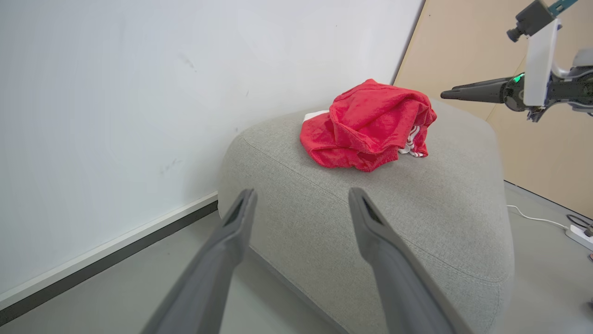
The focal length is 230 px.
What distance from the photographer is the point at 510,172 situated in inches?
49.26

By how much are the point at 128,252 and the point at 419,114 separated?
682mm

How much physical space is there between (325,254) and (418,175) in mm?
215

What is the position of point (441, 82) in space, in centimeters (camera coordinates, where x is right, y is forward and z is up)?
(83.9, 128.5, 54.4)

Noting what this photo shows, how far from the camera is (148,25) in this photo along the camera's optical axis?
0.360 meters

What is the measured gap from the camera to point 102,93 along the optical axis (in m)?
0.354

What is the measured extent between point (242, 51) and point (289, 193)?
1.210 feet

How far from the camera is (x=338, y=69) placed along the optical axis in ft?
2.977

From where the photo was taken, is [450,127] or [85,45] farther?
[450,127]

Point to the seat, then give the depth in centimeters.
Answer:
(416, 208), 34.2 centimeters

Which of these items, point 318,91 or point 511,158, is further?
point 511,158

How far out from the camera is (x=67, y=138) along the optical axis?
34.3cm

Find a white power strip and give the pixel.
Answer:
(578, 232)

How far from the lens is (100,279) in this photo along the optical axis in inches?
18.66

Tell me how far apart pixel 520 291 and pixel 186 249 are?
1007 mm

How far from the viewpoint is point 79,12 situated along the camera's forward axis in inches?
11.36

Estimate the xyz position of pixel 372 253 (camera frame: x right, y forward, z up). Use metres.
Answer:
(0.027, 0.079, -0.027)

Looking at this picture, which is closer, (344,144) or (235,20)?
(344,144)

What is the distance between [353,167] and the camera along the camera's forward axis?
1.291 ft
